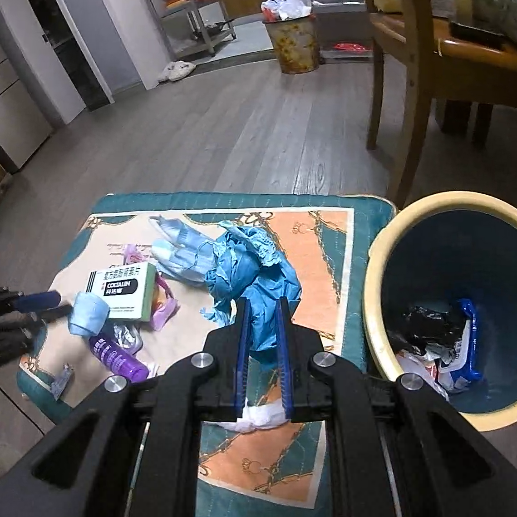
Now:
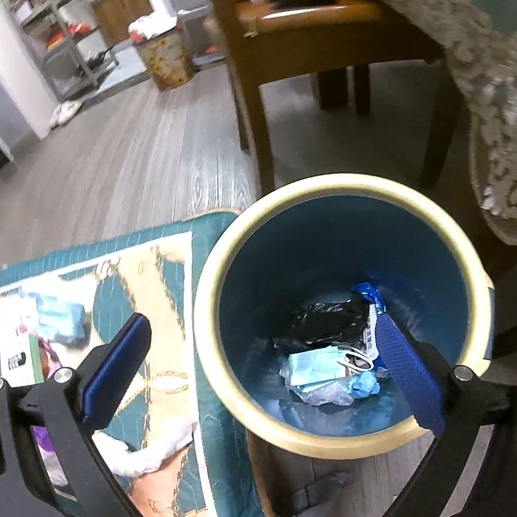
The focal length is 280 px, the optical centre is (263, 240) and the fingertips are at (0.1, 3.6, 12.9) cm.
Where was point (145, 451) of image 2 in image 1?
[269, 407]
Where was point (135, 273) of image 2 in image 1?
[289, 231]
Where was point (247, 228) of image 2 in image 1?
[414, 218]
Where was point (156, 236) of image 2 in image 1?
[316, 203]
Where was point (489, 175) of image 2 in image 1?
out of view
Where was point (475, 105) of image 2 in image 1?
out of view
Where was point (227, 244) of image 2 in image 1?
[398, 226]
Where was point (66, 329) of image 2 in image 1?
[203, 267]
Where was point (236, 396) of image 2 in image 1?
[393, 361]
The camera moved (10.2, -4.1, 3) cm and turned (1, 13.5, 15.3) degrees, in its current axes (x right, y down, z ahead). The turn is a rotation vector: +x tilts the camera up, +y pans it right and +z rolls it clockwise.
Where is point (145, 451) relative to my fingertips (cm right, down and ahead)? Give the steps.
In image 1: (269, 407)
Lens distortion: too large to triangulate
Depth ≈ 17.8 cm
Right of the camera ≈ -10.4 cm
Down from the camera ≈ 18.6 cm
Offset = (right, down, depth) - fingertips = (-10.4, 18.6, 17.8) - (0.1, 3.6, 12.9) = (-10.5, 15.0, 4.9) cm
Is that point where the fingertips would close? no
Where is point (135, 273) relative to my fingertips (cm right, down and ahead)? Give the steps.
In image 1: (289, 231)
Lens distortion: too large to triangulate
Depth ≈ 30.8 cm
Right of the camera ≈ -15.3 cm
Down from the camera ≈ 3.9 cm
Offset = (right, down, depth) - fingertips = (-15.3, 3.9, 30.8) - (0.1, 3.6, 12.9) = (-15.4, 0.3, 17.9) cm
Is that point where the fingertips would close? no
